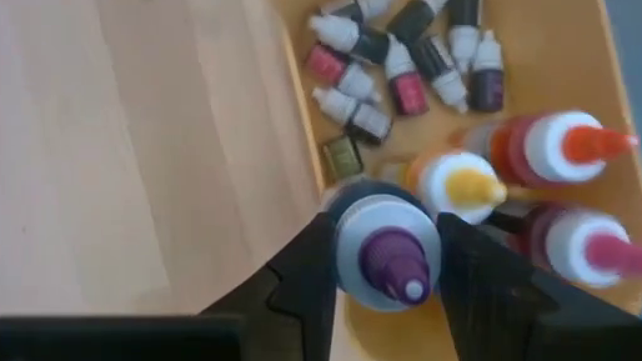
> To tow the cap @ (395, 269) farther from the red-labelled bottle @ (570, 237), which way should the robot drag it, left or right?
left
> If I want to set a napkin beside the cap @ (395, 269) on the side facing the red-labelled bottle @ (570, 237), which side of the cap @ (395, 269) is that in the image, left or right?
right
